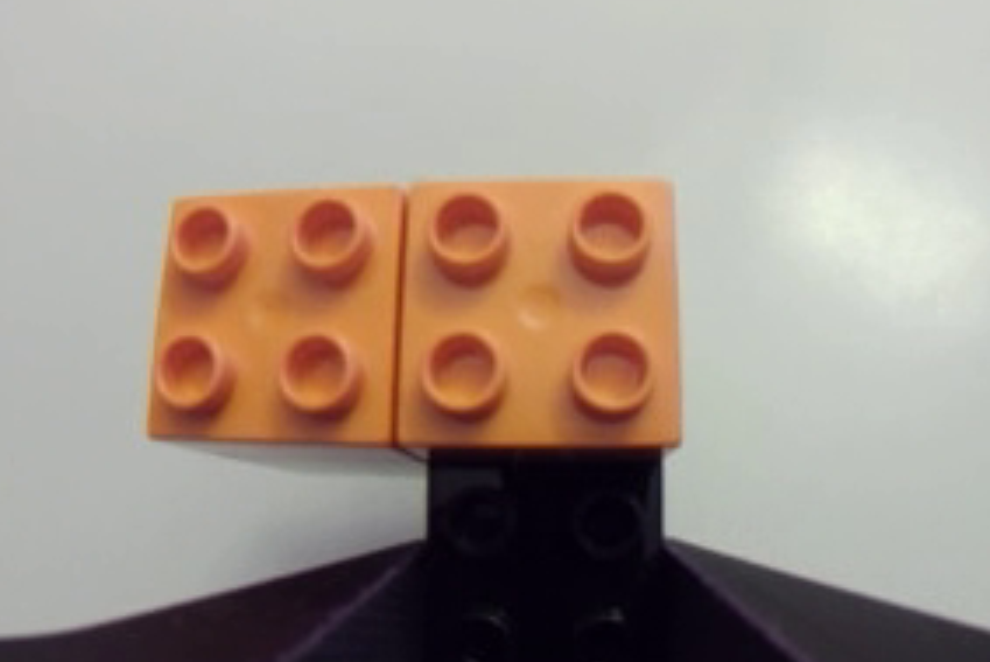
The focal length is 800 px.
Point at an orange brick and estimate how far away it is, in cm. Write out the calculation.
Pixel: (540, 253)
Opposite edges: (404, 313), (676, 313)
Span in pixels = 676 - 404 = 272 px
True span ~ 3.1 cm
Distance from the camera = focal length * true span / span in pixels = 800 * 3.1 / 272 = 9.1 cm
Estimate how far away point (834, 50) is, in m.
0.22
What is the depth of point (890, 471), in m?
0.17
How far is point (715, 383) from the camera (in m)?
0.18
